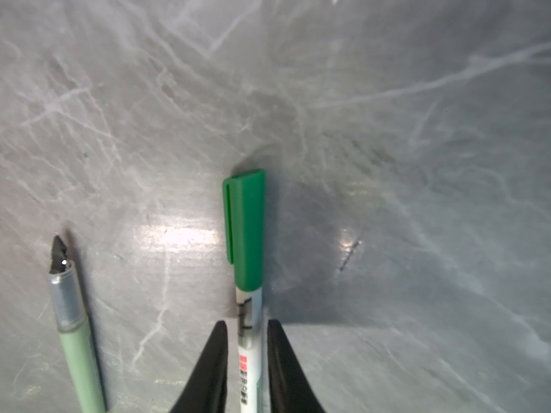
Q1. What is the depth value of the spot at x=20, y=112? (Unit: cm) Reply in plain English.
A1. The spot at x=20, y=112 sits 7.2 cm from the camera.

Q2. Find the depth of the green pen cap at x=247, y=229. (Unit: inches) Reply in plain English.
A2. The estimated depth of the green pen cap at x=247, y=229 from the camera is 3.0 in.

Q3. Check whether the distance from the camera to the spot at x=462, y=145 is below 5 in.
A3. Yep.

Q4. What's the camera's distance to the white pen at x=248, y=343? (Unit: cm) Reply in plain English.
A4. The camera sees the white pen at x=248, y=343 at a depth of 9.5 cm.

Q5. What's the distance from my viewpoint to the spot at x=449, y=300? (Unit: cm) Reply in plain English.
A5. The spot at x=449, y=300 sits 9.7 cm from the camera.

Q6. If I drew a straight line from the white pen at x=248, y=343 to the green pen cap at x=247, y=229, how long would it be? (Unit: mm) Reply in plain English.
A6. The 3D distance between the white pen at x=248, y=343 and the green pen cap at x=247, y=229 comes to 49 mm.

